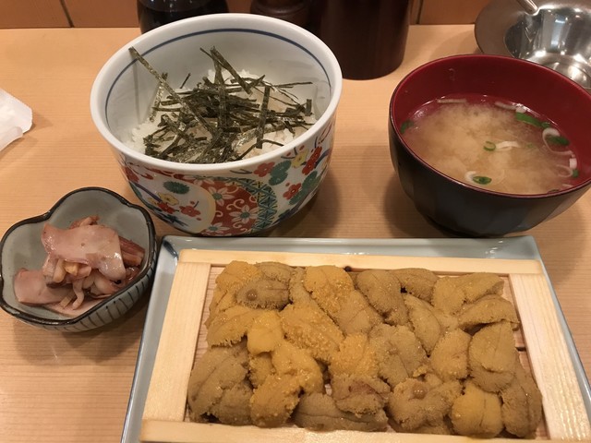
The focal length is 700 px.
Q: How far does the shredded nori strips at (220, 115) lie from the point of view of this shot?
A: about 379mm
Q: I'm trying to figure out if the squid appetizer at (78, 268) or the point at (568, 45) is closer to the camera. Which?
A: the squid appetizer at (78, 268)
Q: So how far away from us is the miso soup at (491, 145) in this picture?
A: about 381mm
